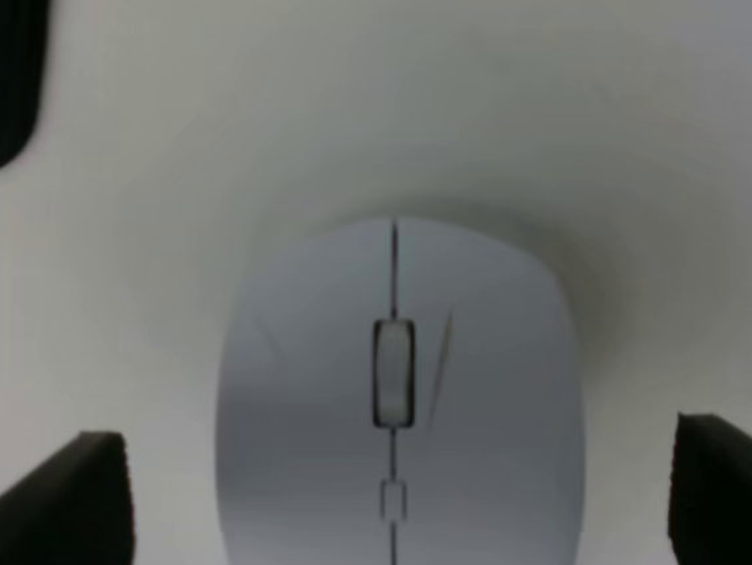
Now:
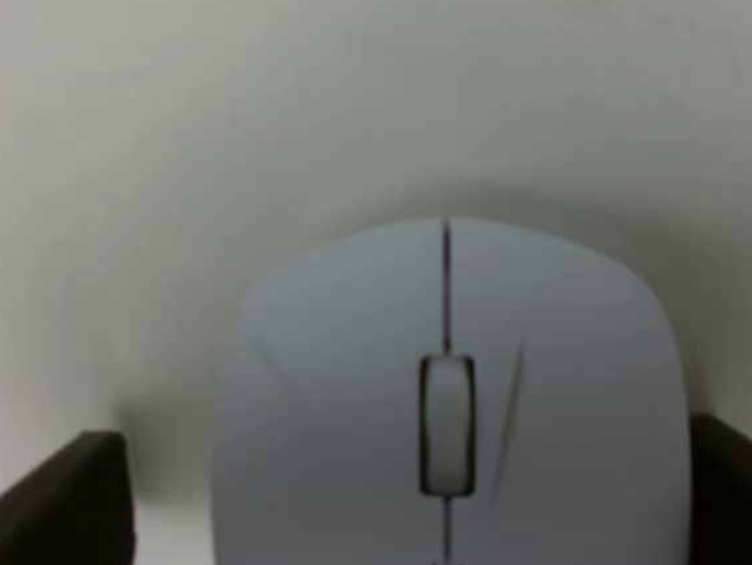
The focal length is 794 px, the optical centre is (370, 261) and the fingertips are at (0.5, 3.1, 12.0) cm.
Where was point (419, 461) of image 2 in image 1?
[372, 401]
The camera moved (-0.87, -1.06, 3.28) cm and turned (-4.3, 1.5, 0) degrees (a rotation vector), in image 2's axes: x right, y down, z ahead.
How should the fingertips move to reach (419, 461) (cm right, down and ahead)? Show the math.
Match in image 1: (372, 401)
Lens distortion: small
With the camera's turn undone = (372, 401) rotated by (4.3, -1.5, 0) degrees = (351, 340)
Disparity in y = 340 − 461 = -121 px
Pixels from centre = 340 − 261 = 79 px
Depth = (focal length × move down − pixels from centre × move ahead) / disparity = (794 × (-1.06) − 79 × 3.28) / (-121) = (-841.64 − 259.12) / (-121) = -1100.76 / (-121) = 9.1 cm
Right of the camera = (x − centre x) × depth / focal length = (419 − 370) × 9.1 / 794 = 0.6 cm
Down from the camera = (y − centre y) × depth / focal length = (461 − 261) × 9.1 / 794 = 2.3 cm
From the fingertips = (right, down, depth) − fingertips = (0.6, 2.3, 9.1) − (0.5, 3.1, 12.0) = (0.1, -0.8, -2.9) cm
Would closing now pinch that exact spot? no
